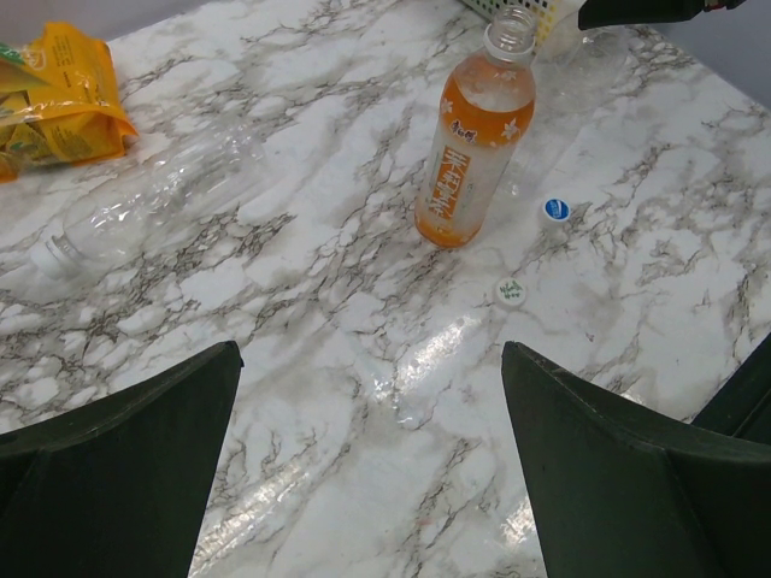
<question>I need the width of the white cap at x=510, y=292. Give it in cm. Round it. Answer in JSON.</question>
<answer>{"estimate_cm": 3}</answer>
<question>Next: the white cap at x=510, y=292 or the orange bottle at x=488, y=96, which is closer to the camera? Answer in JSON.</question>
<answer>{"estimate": "orange bottle"}</answer>
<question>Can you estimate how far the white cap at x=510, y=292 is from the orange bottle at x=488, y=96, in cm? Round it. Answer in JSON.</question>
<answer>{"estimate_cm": 19}</answer>
